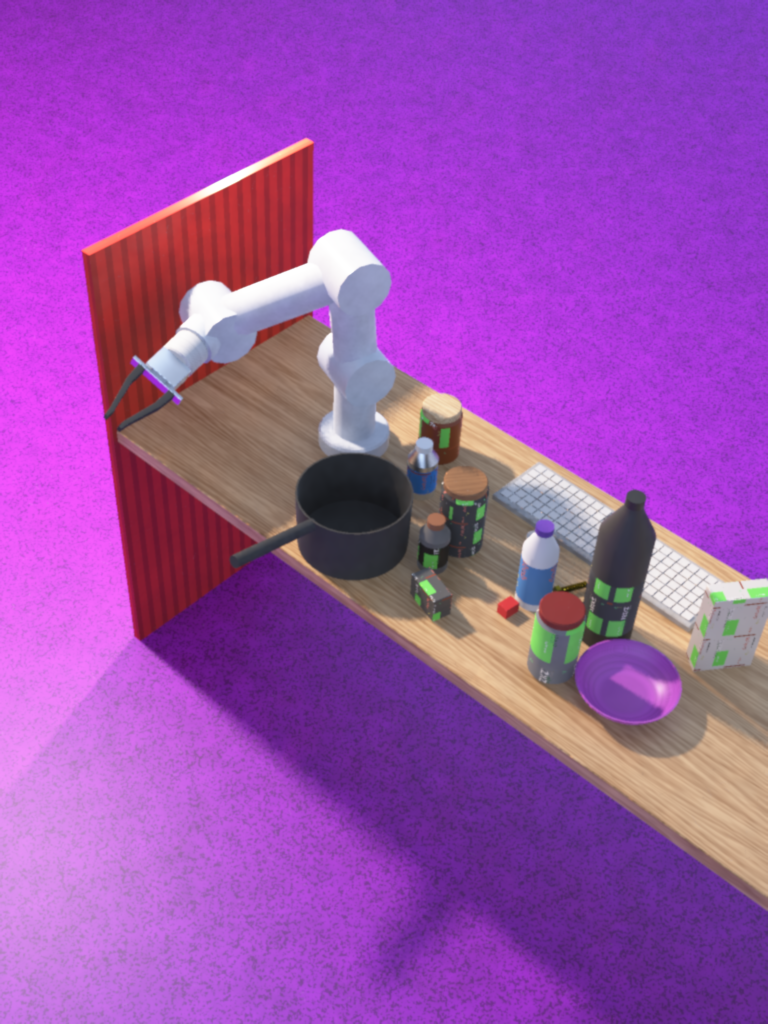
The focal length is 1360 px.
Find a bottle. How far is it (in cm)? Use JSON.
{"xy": [434, 544], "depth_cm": 226.9}
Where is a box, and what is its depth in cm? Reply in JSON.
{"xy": [431, 594], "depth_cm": 222.3}
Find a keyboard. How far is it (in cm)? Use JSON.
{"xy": [578, 534], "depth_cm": 238.2}
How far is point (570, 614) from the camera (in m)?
2.08
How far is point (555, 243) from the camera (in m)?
4.15
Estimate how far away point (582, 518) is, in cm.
241.0
